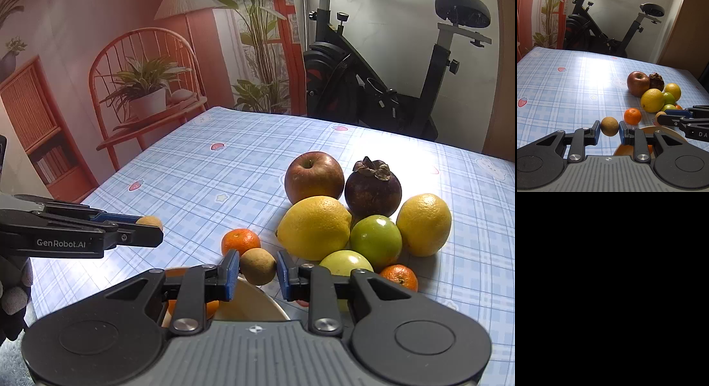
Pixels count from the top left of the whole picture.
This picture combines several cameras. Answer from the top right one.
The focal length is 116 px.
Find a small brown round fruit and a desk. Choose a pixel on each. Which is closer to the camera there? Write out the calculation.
Small brown round fruit: at (609, 126), depth ≈ 13.8 cm
Desk: at (549, 87), depth ≈ 26.5 cm
Depths: 13.8 < 26.5
Closer: small brown round fruit
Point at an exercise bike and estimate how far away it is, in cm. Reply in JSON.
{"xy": [629, 37], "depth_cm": 89.7}
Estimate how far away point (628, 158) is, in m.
0.060
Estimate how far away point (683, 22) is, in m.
0.448
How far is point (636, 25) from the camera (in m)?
0.813
